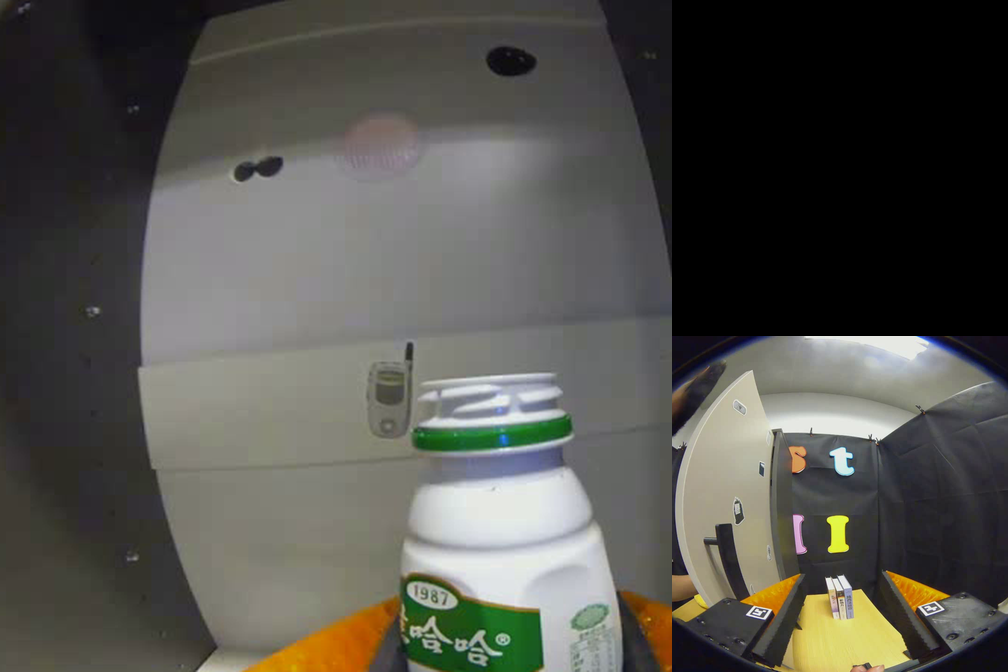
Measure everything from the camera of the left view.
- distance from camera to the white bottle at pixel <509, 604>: 8.1 cm.
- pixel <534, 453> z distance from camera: 9.4 cm.
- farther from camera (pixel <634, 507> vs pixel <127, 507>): Pixel <127, 507>.
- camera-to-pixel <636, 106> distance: 26.3 cm.
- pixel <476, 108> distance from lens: 29.7 cm.
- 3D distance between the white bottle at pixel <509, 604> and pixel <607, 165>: 31.1 cm.
